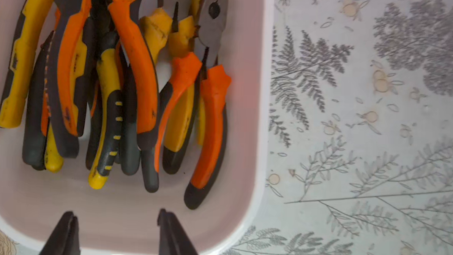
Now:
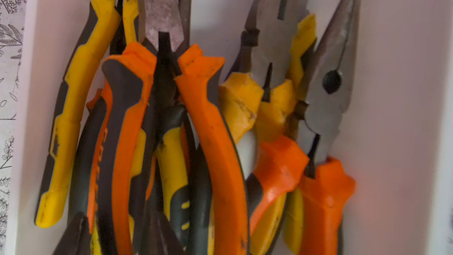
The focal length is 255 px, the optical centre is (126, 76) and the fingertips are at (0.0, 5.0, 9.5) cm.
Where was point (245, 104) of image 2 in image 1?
[158, 26]
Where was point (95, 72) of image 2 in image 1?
[48, 9]
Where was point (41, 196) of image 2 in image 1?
[2, 101]
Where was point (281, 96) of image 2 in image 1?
[185, 26]
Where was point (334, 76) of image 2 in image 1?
[215, 6]
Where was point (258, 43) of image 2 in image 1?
out of view
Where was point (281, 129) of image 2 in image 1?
[185, 48]
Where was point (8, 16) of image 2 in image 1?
out of view
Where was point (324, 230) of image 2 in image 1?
[214, 112]
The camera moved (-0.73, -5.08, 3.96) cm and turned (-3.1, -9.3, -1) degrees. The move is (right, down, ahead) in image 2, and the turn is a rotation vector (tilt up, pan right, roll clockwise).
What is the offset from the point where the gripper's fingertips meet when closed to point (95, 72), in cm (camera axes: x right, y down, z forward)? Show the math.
Same point in image 1: (48, 9)
Lens distortion: small
Corrected for the turn = (48, 9) rotated by (3.1, 9.3, 1) degrees = (92, -4)
Shift in y = -4 − 72 = -76 px
Pixels from centre = -4 − 76 = -80 px
Depth = (focal length × move down − pixels from centre × move ahead) ÷ shift = (255 × (-5.08) − (-80) × 3.96) ÷ (-76) = (-1295.4 − (-316.8)) ÷ (-76) = -978.6 ÷ (-76) = 12.9 cm
Right of the camera = (x − centre x) × depth ÷ focal length = (95 − 126) × 12.9 ÷ 255 = -1.6 cm
Down from the camera = (y − centre y) × depth ÷ focal length = (72 − 76) × 12.9 ÷ 255 = -0.2 cm
From the fingertips = (right, down, depth) − fingertips = (-1.6, -0.2, 12.9) − (0.0, 5.0, 9.5) = (-1.6, -5.2, 3.4) cm
Would closing now pinch that exact spot? no
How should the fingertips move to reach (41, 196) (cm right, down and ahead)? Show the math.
Same point in image 1: (2, 101)
Lens distortion: small
Corrected for the turn = (2, 101) rotated by (3.1, 9.3, 1) degrees = (50, 84)
Shift in y = 84 − 196 = -112 px
Pixels from centre = 84 − 76 = 8 px
Depth = (focal length × move down − pixels from centre × move ahead) ÷ shift = (255 × (-5.08) − 8 × 3.96) ÷ (-112) = (-1295.4 − 31.68) ÷ (-112) = -1327.08 ÷ (-112) = 11.8 cm
Right of the camera ≈ -3.9 cm
Down from the camera ≈ 5.2 cm
From the fingertips = (right, down, depth) − fingertips = (-3.9, 5.2, 11.8) − (0.0, 5.0, 9.5) = (-3.9, 0.2, 2.3) cm
Would closing now pinch that exact spot? no
